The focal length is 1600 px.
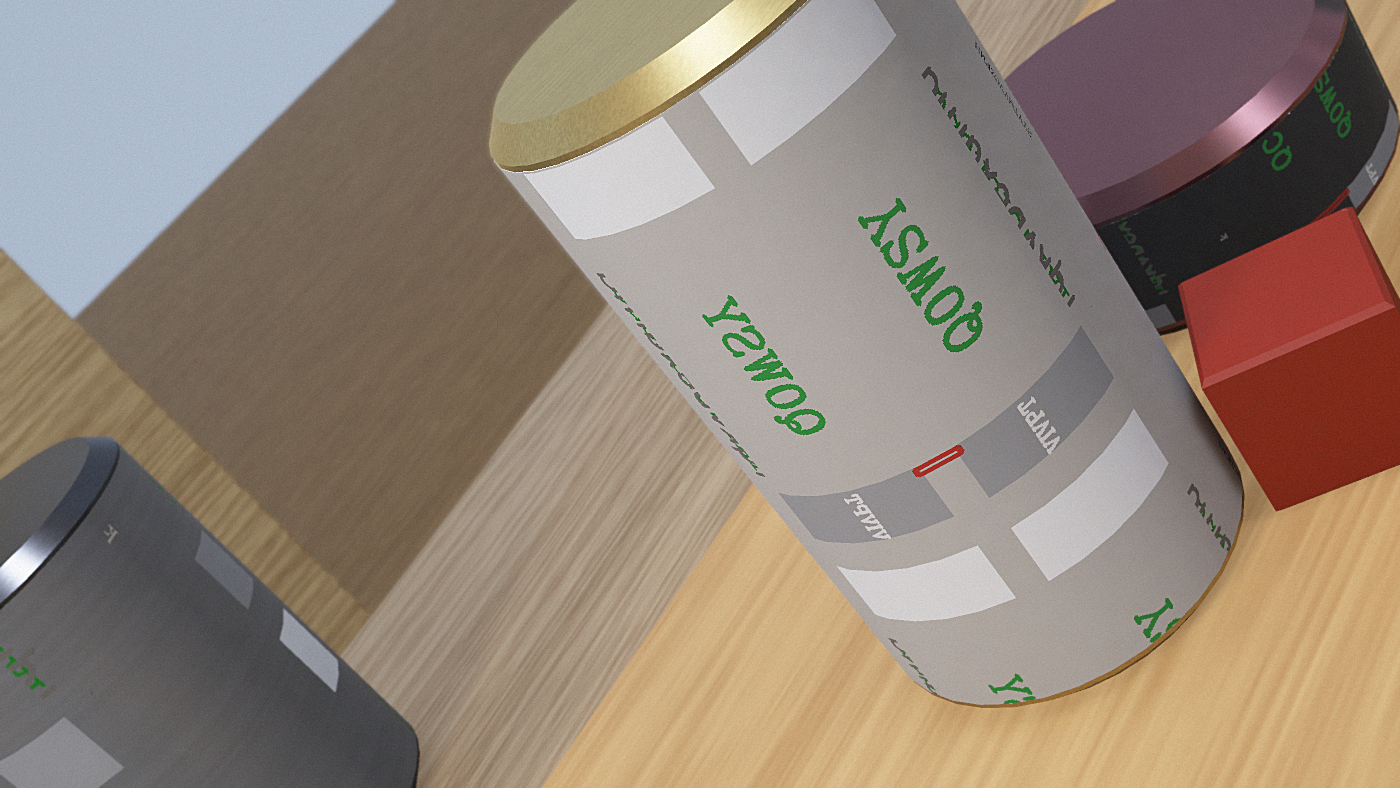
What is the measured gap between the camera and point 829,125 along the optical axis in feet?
0.656

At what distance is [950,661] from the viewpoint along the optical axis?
0.249 metres

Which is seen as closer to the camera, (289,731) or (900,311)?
(900,311)

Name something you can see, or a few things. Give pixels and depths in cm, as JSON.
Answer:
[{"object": "can", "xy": [885, 322], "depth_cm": 21.2}]

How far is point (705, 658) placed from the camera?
1.043ft

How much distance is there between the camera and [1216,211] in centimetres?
28.5

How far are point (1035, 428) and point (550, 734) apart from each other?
0.584ft

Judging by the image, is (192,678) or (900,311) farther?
(192,678)

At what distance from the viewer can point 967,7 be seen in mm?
544

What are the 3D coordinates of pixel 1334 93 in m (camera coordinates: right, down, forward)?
(0.114, -0.054, 0.286)

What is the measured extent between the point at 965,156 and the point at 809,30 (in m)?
0.030

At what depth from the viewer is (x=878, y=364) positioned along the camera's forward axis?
21.5 cm

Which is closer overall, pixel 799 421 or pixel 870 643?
pixel 799 421

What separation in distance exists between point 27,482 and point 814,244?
0.225m

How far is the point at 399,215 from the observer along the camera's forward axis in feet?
10.842

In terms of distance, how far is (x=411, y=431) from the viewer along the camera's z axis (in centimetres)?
234.5

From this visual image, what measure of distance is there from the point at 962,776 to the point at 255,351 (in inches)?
121.18

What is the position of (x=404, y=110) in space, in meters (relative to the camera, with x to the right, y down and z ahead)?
(-0.749, -0.719, 4.046)
